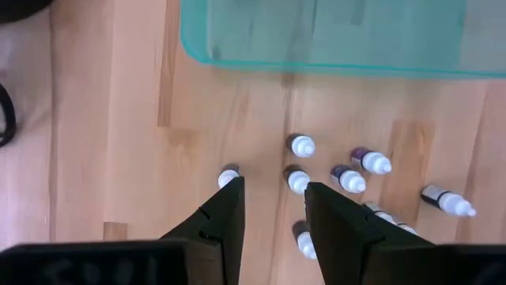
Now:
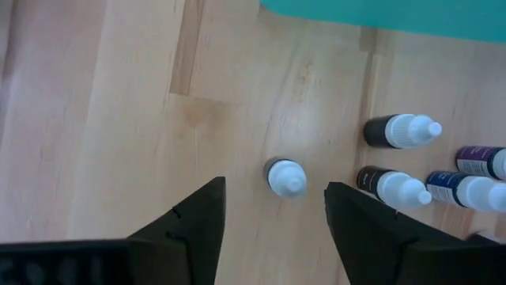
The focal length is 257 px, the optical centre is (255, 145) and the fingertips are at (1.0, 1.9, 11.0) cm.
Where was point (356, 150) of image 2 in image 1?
[282, 155]
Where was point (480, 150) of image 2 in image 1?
[360, 152]
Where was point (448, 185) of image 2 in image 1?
[337, 176]
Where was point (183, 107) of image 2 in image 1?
[168, 135]
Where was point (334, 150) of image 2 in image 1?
[267, 156]
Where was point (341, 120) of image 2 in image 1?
[272, 135]
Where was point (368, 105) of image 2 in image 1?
[290, 124]
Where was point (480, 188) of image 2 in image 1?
[347, 178]
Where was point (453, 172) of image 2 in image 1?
[344, 166]
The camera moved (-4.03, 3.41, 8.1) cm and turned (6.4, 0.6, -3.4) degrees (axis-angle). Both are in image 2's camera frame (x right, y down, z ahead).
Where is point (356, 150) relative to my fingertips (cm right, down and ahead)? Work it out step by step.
In image 1: (282, 155)
Lens distortion: small
Corrected for the turn = (282, 155) rotated by (-6.4, -0.6, 3.4) degrees = (278, 185)
Disparity in x = 278 - 356 = -78 px
Pixels from centre = 278 - 255 = 23 px
Depth = (focal length · move right - pixels from centre · move ahead) / disparity = (257 · (-4.03) - 23 · 8.1) / (-78) = (-1035.71 - 186.3) / (-78) = -1222.01 / (-78) = 15.7 cm
Right of the camera = (x - centre x) · depth / focal length = (356 - 255) · 15.7 / 257 = 6.2 cm
Down from the camera = (y - centre y) · depth / focal length = (150 - 145) · 15.7 / 257 = 0.3 cm
From the fingertips = (right, down, depth) - fingertips = (6.2, 0.3, 15.7) - (1.0, 1.9, 11.0) = (5.2, -1.6, 4.7) cm
Would the fingertips close on that exact spot? no
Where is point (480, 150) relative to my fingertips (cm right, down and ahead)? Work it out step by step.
In image 1: (360, 152)
Lens distortion: small
Corrected for the turn = (360, 152) rotated by (-6.4, -0.6, 3.4) degrees = (357, 187)
Disparity in x = 357 - 480 = -123 px
Pixels from centre = 357 - 255 = 102 px
Depth = (focal length · move right - pixels from centre · move ahead) / disparity = (257 · (-4.03) - 102 · 8.1) / (-123) = (-1035.71 - 826.2) / (-123) = -1861.91 / (-123) = 15.1 cm
Right of the camera ≈ 13.4 cm
Down from the camera ≈ 0.3 cm
From the fingertips = (right, down, depth) - fingertips = (13.4, 0.3, 15.1) - (1.0, 1.9, 11.0) = (12.4, -1.6, 4.1) cm
Would the fingertips close on that exact spot? no
